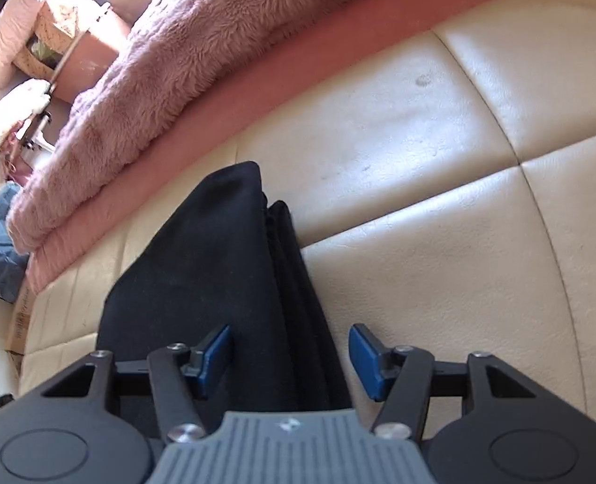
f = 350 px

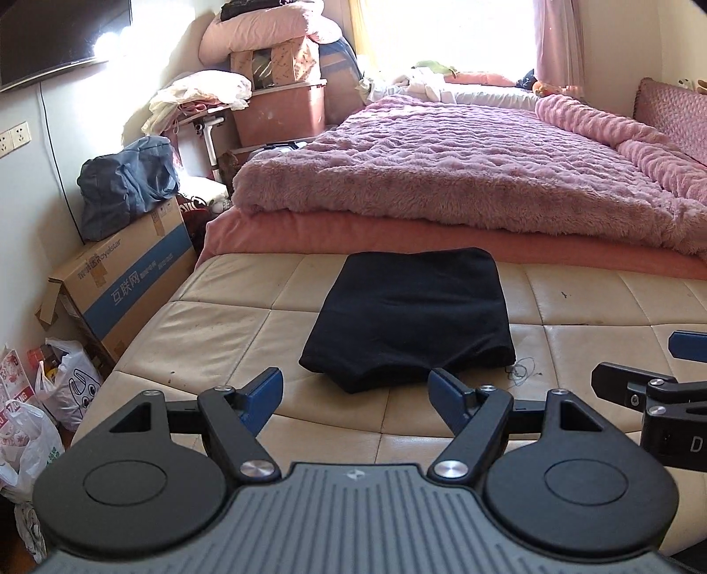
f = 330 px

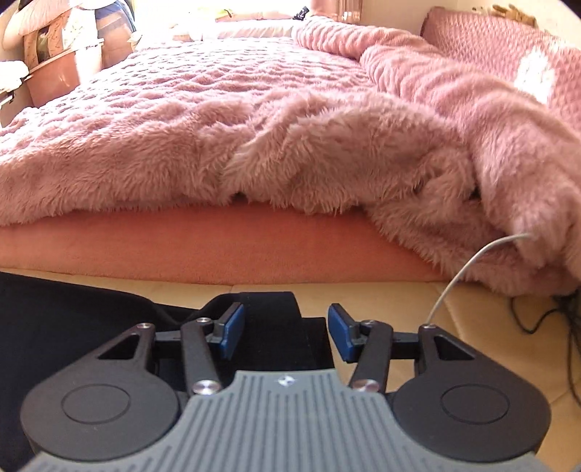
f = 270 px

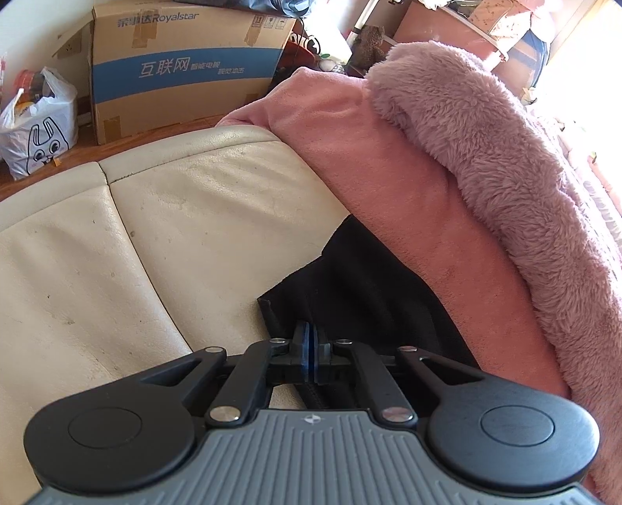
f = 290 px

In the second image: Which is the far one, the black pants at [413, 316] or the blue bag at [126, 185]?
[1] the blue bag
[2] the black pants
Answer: 1
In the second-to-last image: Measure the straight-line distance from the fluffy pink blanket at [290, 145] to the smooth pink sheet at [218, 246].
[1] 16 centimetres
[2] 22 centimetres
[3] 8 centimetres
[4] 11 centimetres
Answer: 4
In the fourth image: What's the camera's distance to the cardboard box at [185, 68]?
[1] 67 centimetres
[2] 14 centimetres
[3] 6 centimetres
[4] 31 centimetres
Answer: 1
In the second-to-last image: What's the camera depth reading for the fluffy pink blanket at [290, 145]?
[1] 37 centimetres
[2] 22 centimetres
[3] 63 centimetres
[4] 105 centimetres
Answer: 2
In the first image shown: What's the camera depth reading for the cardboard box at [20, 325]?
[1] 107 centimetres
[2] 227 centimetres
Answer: 1
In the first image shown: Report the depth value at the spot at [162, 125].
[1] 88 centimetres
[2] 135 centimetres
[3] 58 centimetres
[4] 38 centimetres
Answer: 4
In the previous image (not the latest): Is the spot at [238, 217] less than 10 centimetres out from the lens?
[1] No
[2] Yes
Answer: 1
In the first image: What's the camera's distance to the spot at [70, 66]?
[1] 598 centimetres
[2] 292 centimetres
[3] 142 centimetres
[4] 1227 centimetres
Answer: 3
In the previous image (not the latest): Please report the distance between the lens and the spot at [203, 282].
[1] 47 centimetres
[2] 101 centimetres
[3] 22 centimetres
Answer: 3
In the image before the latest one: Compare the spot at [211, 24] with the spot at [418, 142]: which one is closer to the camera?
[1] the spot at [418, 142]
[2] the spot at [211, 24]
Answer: 1
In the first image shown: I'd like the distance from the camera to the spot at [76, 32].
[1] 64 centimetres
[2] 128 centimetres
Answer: 2
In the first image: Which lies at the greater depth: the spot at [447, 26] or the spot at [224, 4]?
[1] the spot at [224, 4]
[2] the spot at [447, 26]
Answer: 1
